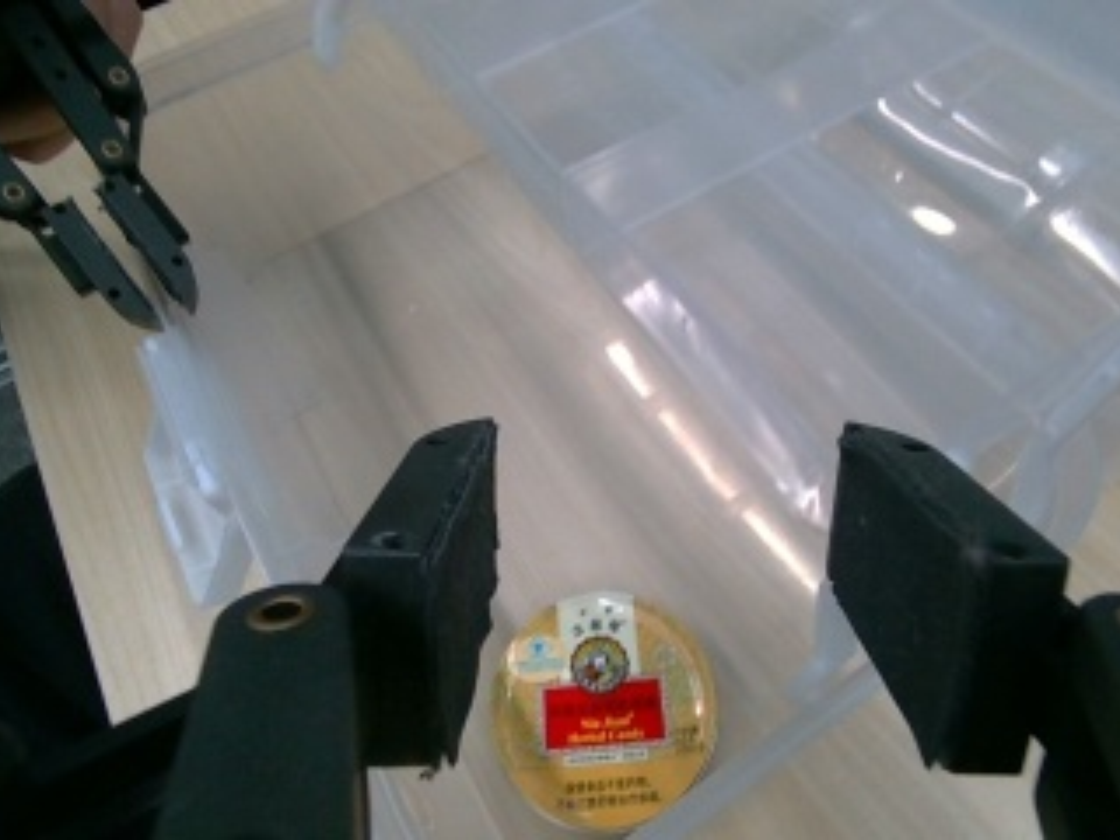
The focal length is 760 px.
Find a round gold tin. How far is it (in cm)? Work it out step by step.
Location: (603, 687)
Edges: (495, 712), (715, 712)
Apparent size = 715 - 495 = 220 px
Real size ≈ 6.7 cm
Distance from the camera = focal length · real size / apparent size = 760 · 6.7 / 220 = 23.1 cm
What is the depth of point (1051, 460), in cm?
28.7
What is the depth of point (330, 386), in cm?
33.5
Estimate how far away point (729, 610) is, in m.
0.269
